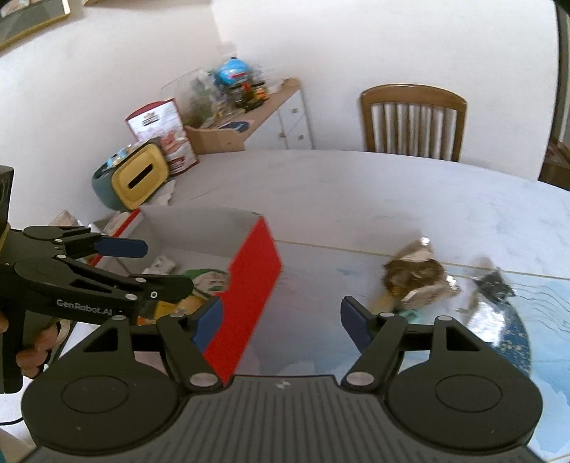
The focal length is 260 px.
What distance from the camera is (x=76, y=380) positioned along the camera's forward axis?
0.142 feet

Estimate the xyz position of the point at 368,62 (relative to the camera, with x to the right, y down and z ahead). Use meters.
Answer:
(0.379, -0.746, 0.924)

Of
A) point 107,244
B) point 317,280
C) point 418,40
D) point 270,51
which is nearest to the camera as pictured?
point 107,244

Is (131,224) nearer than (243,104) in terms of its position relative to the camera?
Yes

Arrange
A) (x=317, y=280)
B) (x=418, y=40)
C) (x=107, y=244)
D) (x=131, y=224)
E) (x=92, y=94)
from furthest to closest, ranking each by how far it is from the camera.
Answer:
(x=418, y=40) > (x=92, y=94) > (x=131, y=224) > (x=317, y=280) > (x=107, y=244)

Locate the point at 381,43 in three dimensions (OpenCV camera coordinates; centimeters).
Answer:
(42.1, -80.0, 84.0)

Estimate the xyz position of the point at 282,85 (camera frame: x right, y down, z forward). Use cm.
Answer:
(0.9, -69.6, 109.6)

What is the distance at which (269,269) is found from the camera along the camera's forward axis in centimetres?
38.1

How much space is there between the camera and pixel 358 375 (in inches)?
2.23

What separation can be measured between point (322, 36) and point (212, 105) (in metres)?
0.572

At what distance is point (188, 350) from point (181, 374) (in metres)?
0.012

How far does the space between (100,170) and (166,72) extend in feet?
1.621

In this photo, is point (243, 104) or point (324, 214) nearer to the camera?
point (324, 214)

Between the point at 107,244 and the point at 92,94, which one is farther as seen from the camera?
the point at 92,94

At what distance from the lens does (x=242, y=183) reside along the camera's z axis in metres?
0.624

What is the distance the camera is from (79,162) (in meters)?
0.598

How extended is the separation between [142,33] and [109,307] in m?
1.022

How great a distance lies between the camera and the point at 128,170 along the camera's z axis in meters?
0.590

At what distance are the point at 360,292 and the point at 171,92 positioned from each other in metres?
0.861

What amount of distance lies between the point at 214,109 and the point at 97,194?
556 millimetres

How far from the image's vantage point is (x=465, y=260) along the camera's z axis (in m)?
0.337

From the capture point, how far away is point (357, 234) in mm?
429

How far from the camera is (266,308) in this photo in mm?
374
